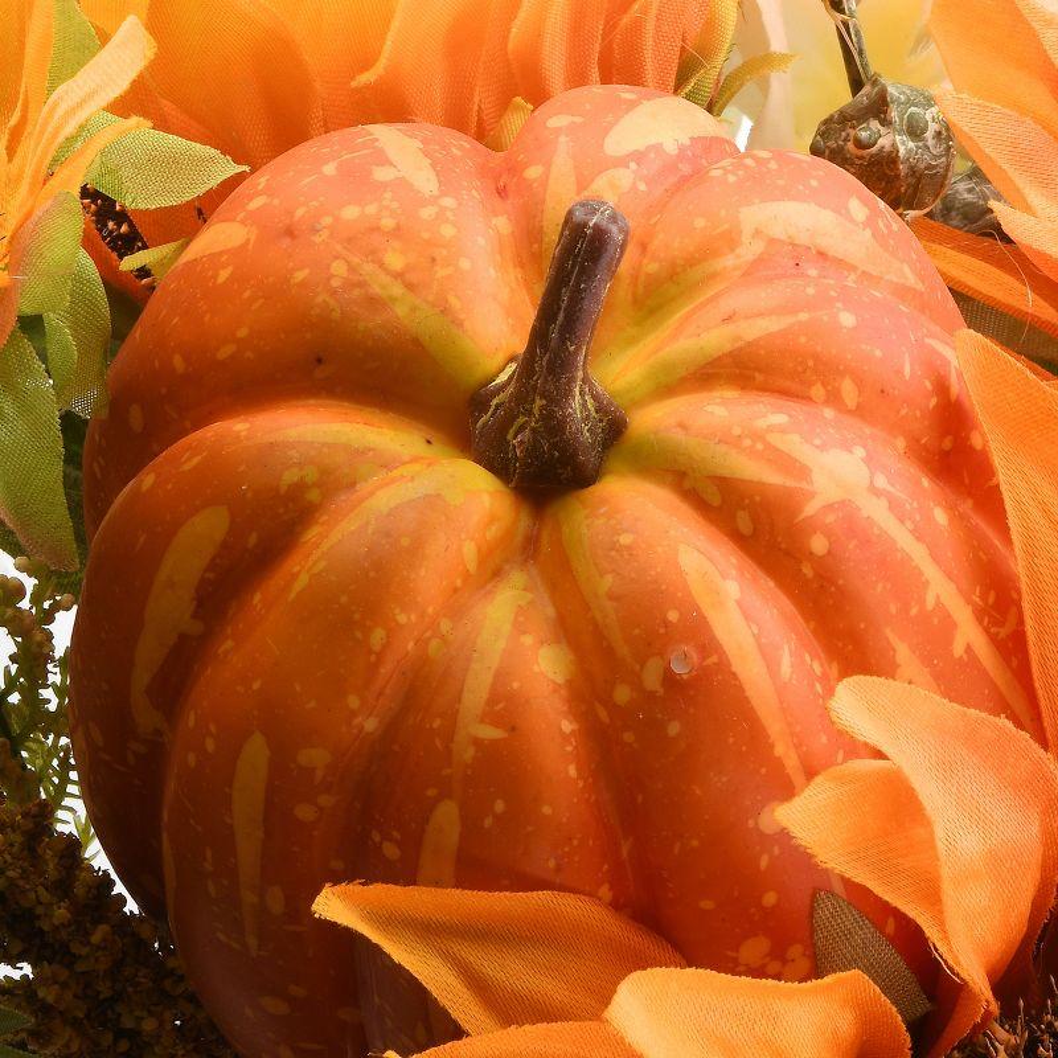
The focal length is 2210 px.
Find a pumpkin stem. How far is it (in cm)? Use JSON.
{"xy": [553, 369], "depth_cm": 17.7}
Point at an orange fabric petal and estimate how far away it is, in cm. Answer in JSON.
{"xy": [501, 948], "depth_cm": 17.5}
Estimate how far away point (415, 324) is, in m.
0.185
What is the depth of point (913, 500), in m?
0.182
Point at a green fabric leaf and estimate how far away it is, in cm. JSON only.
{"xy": [80, 341], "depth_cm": 21.0}
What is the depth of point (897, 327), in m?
0.187
